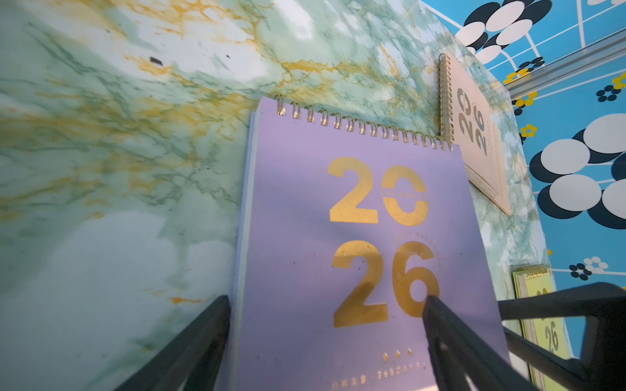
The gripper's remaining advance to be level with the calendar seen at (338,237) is 3.0 centimetres.
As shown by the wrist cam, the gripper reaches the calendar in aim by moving up.
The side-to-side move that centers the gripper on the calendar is 0.8 centimetres right.
